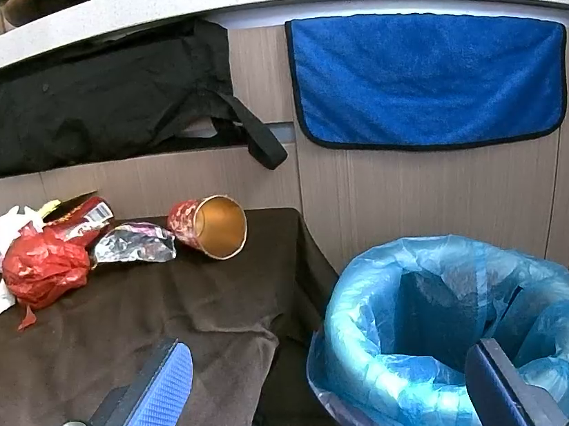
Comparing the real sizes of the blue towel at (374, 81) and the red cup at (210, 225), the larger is the blue towel.
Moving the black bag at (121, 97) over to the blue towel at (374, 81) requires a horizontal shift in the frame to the right.
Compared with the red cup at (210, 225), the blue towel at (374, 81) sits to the right in the photo.
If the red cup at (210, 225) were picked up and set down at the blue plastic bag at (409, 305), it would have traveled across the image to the right.
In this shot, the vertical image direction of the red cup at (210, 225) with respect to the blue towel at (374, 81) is down.
